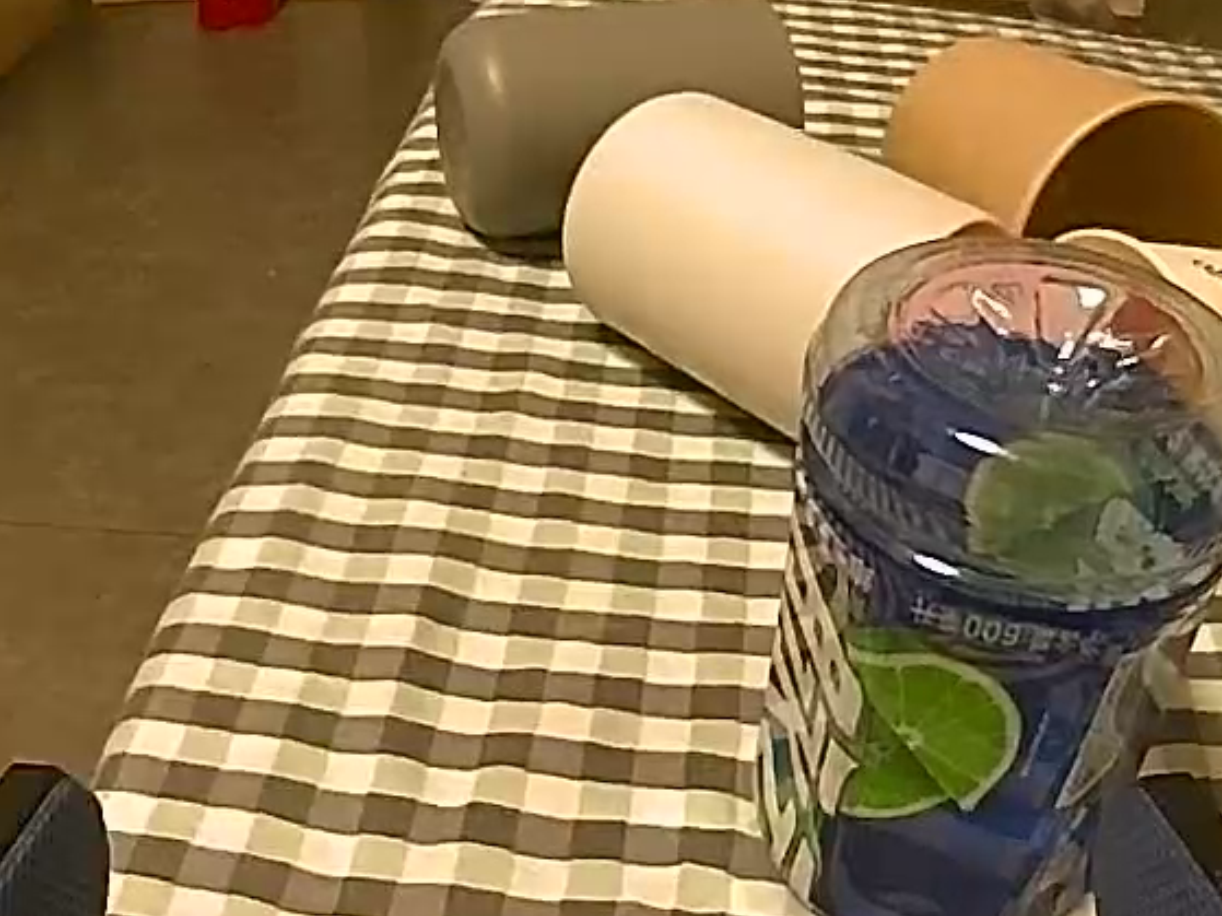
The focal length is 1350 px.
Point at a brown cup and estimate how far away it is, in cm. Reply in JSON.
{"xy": [1041, 138], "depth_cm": 32.9}
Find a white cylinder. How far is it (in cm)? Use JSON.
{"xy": [713, 228], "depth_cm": 32.0}
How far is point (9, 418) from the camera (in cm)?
115.6
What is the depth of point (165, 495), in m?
1.08
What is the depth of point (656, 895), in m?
0.23
